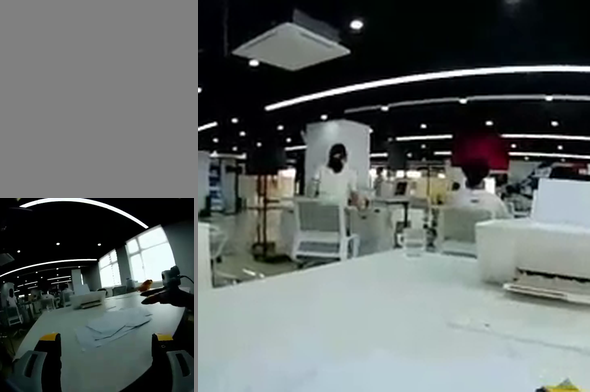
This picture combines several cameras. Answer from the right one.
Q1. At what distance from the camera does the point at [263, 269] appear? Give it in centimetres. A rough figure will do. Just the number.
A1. 378

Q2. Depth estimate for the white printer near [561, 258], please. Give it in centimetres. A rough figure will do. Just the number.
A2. 71

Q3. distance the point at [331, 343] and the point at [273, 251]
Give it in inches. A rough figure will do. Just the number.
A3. 182

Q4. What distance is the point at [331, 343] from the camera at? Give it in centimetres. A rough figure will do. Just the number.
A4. 41

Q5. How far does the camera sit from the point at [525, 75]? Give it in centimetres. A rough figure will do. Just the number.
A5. 449

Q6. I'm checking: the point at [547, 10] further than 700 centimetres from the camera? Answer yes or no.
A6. no

